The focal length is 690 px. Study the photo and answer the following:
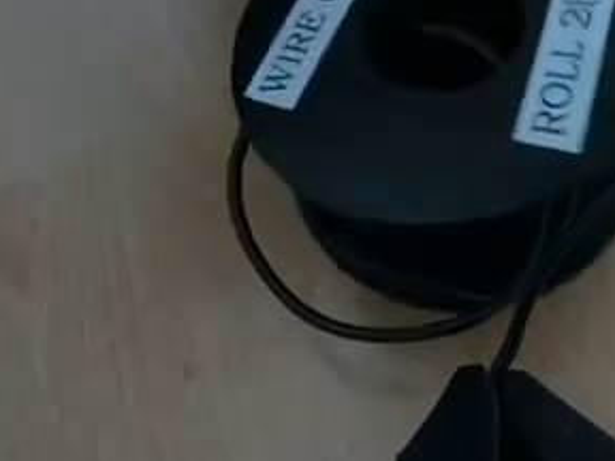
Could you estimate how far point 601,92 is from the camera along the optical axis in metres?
0.095

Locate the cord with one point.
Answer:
(300, 299)

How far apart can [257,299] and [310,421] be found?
0.086ft

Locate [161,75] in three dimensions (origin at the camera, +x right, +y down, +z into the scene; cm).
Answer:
(-3.2, -3.5, 16.9)

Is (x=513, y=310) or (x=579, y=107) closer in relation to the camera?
(x=579, y=107)

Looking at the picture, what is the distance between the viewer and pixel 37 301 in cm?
14.6

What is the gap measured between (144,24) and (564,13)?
0.110 meters

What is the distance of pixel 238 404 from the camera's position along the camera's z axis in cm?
12.2

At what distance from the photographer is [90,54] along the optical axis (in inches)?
7.06

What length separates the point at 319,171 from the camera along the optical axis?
0.102 meters

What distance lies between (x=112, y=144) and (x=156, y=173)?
0.049 ft

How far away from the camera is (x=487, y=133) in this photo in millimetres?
97

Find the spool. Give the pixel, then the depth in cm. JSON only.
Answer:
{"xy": [451, 52], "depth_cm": 11.8}

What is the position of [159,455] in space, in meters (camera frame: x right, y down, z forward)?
(-0.025, 0.039, 0.122)

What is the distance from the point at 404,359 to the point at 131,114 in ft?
0.285

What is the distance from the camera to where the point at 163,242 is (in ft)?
0.475

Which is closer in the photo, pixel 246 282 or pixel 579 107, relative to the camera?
pixel 579 107

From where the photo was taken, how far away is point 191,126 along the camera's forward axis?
159 mm

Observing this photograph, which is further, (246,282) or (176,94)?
(176,94)
